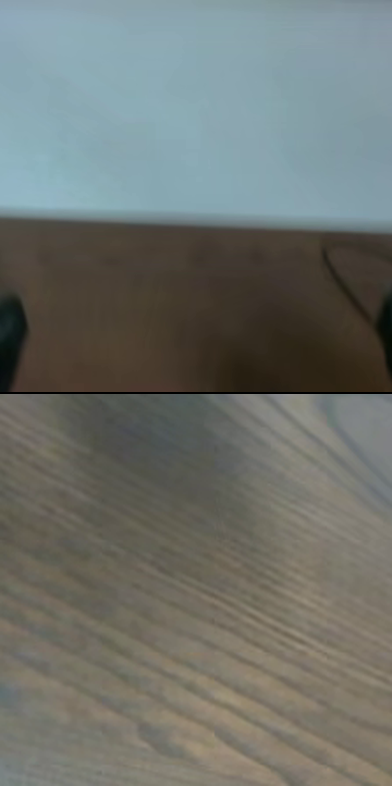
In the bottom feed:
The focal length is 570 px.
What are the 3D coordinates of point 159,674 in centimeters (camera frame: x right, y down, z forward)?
(-1.9, 4.4, 29.5)

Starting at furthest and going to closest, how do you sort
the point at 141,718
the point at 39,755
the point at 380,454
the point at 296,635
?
the point at 380,454 → the point at 296,635 → the point at 141,718 → the point at 39,755

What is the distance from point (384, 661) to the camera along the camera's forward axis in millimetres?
364

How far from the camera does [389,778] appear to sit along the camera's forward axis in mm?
351

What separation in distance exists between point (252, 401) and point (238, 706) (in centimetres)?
18.0

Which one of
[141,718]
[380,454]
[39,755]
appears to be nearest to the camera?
[39,755]

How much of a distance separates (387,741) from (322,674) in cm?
6.7

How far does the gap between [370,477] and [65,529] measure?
21.0cm

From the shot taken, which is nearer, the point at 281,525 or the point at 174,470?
the point at 174,470

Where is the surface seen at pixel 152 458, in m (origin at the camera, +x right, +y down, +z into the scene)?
(-0.023, -0.070, 0.313)

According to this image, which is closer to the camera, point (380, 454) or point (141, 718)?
point (141, 718)

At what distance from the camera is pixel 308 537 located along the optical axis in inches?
13.85

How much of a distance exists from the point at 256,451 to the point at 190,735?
0.558 feet

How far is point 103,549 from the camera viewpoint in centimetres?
29.3

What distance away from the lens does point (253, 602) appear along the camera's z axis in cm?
32.8

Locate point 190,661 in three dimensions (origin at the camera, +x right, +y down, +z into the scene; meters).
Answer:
(-0.002, 0.039, 0.304)

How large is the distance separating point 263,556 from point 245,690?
0.079 metres

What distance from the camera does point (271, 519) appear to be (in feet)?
1.121

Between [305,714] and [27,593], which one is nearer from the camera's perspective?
[27,593]

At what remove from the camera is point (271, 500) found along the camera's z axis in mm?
344

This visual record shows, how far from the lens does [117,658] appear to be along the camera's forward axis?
0.941ft

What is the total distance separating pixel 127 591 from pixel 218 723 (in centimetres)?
8.6

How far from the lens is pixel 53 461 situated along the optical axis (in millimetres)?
289
